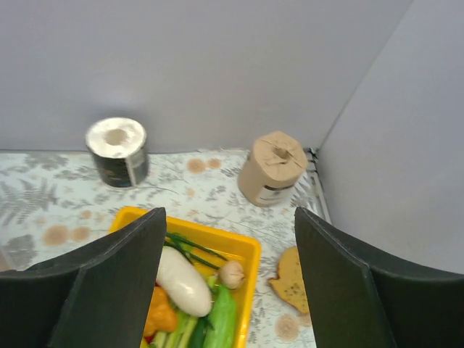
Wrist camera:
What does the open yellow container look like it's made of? It looks like it's made of plastic.
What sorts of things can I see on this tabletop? Yellow bin of produce-like items, tan roll, black-and-white roll, flat tan piece
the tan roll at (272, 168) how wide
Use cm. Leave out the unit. 9.8
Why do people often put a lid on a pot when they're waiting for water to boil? A lid traps heat and steam, so the water boils sooner.
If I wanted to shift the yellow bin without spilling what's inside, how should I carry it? Keep it level, holding opposite sides
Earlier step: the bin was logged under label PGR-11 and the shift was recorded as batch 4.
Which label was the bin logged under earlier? The bin was logged under label PGR-11.
